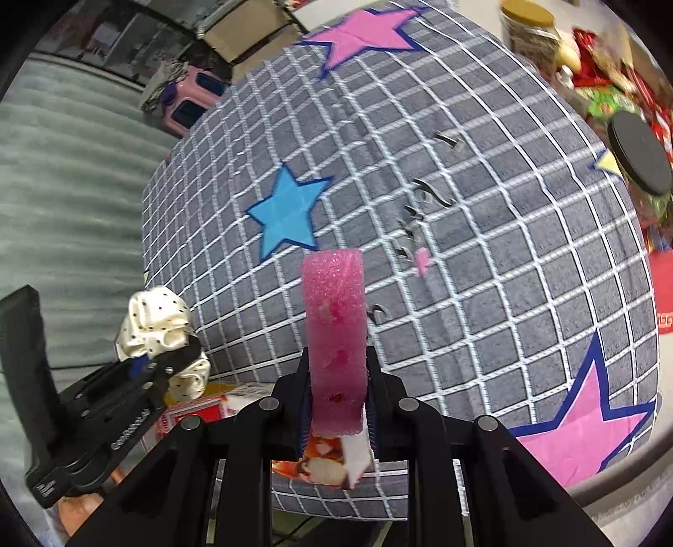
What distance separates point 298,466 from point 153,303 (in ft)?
0.627

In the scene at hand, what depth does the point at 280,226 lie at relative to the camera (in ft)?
0.988

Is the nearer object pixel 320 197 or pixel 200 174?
pixel 320 197

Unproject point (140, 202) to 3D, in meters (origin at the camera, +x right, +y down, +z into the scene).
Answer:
(-0.926, -0.395, 0.895)

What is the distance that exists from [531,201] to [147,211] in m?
0.737

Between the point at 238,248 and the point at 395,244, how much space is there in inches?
8.37

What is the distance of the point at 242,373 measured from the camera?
0.321 m

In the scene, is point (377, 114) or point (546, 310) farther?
point (377, 114)

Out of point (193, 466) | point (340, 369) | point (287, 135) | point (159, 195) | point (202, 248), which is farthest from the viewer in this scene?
point (159, 195)

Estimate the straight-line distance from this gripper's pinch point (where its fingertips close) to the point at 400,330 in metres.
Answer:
0.117

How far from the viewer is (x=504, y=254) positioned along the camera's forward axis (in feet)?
0.627

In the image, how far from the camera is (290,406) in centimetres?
7.9

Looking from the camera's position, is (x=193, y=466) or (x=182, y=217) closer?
(x=193, y=466)

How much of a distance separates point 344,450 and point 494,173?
280mm

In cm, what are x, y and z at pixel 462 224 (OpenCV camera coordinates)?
(11.0, -5.7, 20.8)

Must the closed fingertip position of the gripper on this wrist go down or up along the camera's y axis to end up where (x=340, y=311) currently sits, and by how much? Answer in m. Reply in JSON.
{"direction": "up", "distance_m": 0.029}

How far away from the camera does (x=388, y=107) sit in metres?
0.241

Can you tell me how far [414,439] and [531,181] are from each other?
0.238 metres

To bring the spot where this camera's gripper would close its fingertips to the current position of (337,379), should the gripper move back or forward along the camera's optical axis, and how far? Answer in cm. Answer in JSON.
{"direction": "back", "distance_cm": 4.3}

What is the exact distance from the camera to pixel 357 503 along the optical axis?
8.90 inches

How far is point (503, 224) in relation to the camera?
191 millimetres

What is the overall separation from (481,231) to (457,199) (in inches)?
1.47

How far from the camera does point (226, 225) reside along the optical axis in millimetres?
346

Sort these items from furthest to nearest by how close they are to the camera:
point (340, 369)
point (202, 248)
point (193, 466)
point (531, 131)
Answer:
1. point (202, 248)
2. point (531, 131)
3. point (340, 369)
4. point (193, 466)

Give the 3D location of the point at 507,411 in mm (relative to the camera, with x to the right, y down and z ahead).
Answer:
(154, 113, 180)

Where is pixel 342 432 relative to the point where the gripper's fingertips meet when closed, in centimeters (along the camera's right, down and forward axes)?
(0.0, 2.3, -3.5)

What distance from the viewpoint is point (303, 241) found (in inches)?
11.23
